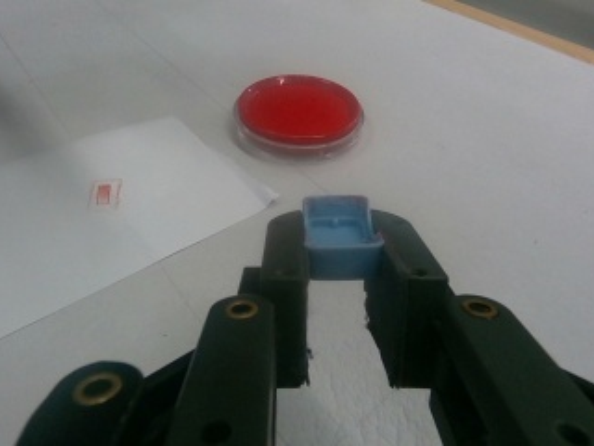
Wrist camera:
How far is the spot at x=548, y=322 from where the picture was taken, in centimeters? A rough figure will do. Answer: Approx. 17cm.
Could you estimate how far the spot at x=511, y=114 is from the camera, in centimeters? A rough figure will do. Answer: Approx. 28cm.
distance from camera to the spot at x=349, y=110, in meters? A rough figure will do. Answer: Approx. 0.25m.
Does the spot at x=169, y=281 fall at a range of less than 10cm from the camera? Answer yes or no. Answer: No.
